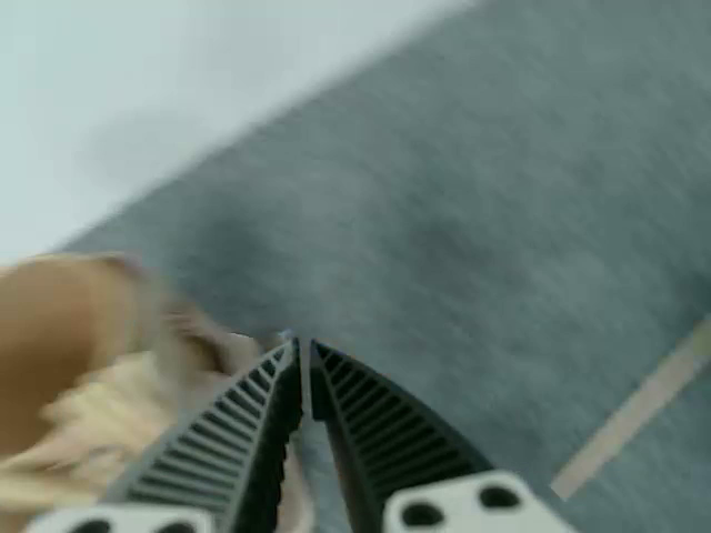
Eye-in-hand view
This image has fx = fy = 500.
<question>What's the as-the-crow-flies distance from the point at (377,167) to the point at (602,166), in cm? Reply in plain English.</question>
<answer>Taking depth into account, the point at (377,167) and the point at (602,166) are 13.3 cm apart.</answer>
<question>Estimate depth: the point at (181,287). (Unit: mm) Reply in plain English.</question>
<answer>Along the camera's viewing axis, the point at (181,287) is 318 mm out.</answer>
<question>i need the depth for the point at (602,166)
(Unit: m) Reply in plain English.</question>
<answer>Along the camera's viewing axis, the point at (602,166) is 0.300 m out.</answer>
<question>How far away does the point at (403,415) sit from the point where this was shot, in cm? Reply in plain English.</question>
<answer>The z-distance from the camera to the point at (403,415) is 9.9 cm.</answer>
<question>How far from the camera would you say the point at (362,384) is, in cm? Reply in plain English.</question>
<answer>The point at (362,384) sits 10.9 cm from the camera.</answer>
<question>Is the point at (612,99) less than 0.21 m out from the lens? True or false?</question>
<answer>false</answer>
